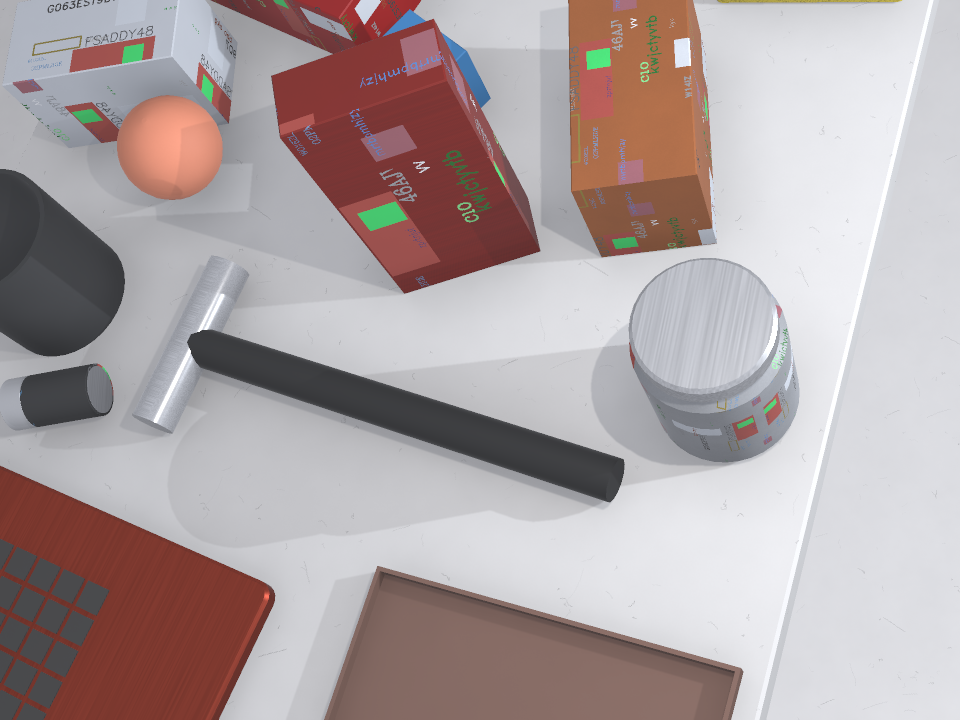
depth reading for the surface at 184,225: 34.9 in
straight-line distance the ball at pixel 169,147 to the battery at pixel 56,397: 6.7 in
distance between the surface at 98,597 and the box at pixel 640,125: 16.1 in
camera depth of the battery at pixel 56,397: 32.4 in
